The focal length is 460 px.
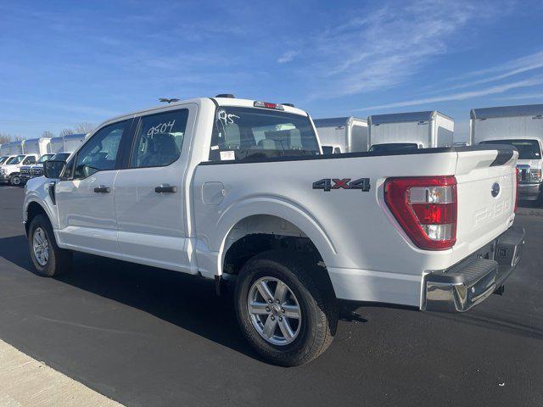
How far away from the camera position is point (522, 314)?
436 centimetres

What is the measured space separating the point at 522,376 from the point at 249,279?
6.71ft

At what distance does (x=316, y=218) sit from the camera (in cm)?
305

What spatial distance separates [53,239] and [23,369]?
2563 millimetres

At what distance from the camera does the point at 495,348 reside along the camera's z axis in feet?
12.0

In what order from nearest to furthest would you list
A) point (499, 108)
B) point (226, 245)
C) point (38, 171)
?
point (226, 245) → point (499, 108) → point (38, 171)

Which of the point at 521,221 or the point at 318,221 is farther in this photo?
the point at 521,221

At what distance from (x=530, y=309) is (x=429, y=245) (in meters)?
2.50

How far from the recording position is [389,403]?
2924 millimetres

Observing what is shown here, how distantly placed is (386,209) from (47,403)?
250 cm

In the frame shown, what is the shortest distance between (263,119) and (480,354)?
9.30 feet

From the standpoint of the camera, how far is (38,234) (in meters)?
6.02

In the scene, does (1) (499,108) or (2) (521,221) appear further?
(1) (499,108)

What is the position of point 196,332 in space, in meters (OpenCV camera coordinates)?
(-0.67, 1.16, 4.12)

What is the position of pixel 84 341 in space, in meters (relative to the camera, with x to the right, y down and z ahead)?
(-1.62, 1.19, 3.99)

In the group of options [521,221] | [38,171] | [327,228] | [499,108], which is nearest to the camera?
[327,228]

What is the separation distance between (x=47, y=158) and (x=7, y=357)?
23.8m

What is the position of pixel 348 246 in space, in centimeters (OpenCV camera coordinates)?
(49, 28, 296)

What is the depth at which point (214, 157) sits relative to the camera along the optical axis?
13.1 ft

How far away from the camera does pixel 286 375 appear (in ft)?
10.9

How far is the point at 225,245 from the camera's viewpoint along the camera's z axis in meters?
3.69

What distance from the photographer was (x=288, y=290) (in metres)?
3.36

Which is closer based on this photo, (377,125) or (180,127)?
(180,127)
